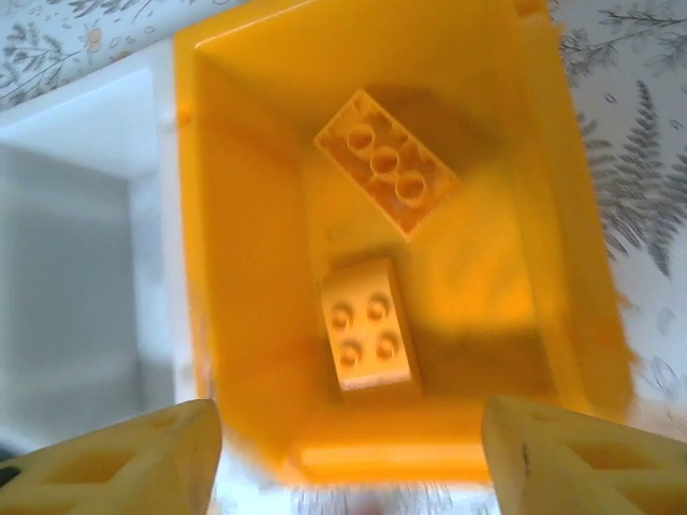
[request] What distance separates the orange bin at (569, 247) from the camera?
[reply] 105 millimetres
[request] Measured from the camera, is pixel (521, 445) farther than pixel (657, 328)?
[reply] nope
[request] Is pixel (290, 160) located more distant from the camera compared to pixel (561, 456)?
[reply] yep
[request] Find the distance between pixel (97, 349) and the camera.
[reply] 226 millimetres
